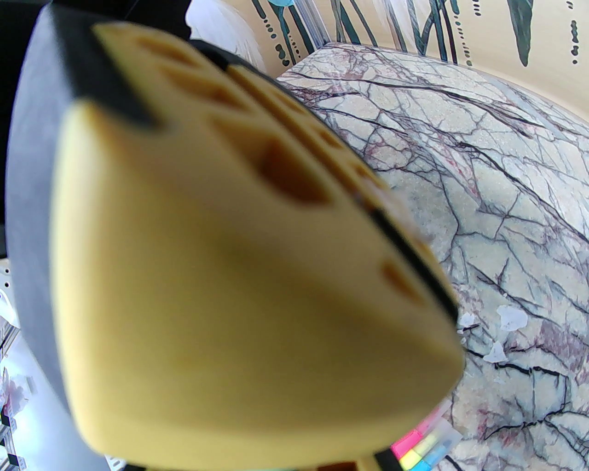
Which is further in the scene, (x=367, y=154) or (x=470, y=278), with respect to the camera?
(x=367, y=154)

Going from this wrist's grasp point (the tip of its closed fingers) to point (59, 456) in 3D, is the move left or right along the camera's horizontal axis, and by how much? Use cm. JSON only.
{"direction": "left", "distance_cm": 34.7}

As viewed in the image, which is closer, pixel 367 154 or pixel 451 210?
pixel 451 210

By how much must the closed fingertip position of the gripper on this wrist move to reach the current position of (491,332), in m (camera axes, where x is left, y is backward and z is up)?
(-0.196, -0.113, -0.034)

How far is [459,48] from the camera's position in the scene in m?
0.387

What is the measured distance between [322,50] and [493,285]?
0.612 metres

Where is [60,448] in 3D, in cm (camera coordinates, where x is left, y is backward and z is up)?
(34.3, -32.2, -35.1)

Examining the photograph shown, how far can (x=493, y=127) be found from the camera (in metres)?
0.305

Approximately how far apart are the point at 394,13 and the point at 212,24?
0.383 meters

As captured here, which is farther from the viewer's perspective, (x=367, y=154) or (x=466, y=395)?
(x=367, y=154)

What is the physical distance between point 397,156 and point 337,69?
29.0 centimetres

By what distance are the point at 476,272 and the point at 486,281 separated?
13mm

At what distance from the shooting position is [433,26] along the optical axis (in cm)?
39.7

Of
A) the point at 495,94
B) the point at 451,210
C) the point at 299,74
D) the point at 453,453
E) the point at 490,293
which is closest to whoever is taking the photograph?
the point at 453,453

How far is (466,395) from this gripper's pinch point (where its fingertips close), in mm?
208

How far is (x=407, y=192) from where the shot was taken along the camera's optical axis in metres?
0.320

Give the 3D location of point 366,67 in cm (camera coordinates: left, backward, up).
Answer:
(-19.1, -49.5, 32.3)

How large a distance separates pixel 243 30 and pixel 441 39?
428mm

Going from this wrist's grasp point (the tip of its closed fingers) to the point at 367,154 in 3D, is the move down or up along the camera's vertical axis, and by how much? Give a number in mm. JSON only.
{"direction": "up", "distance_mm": 158}

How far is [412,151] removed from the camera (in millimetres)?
347

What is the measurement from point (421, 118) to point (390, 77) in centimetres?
13.5

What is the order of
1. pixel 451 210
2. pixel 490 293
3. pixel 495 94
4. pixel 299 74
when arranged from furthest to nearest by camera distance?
1. pixel 299 74
2. pixel 495 94
3. pixel 451 210
4. pixel 490 293

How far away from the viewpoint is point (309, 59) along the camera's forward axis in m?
0.600

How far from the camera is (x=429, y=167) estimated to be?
324 mm

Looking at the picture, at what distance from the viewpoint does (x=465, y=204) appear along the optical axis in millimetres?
278

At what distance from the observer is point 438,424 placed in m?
0.185

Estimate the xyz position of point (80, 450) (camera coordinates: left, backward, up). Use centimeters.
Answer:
(28.0, -30.7, -32.2)
